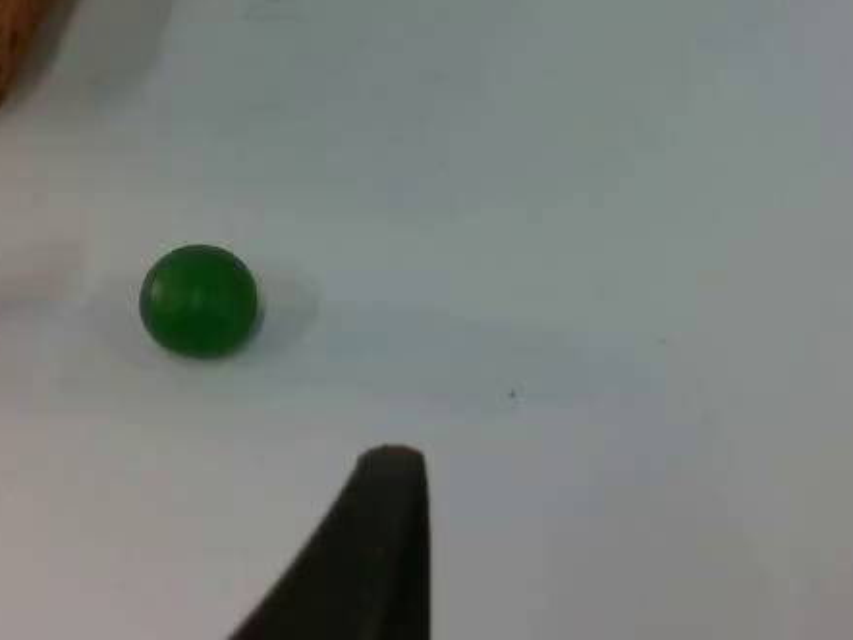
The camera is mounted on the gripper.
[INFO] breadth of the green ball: 4.4 cm
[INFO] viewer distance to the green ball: 44.4 cm
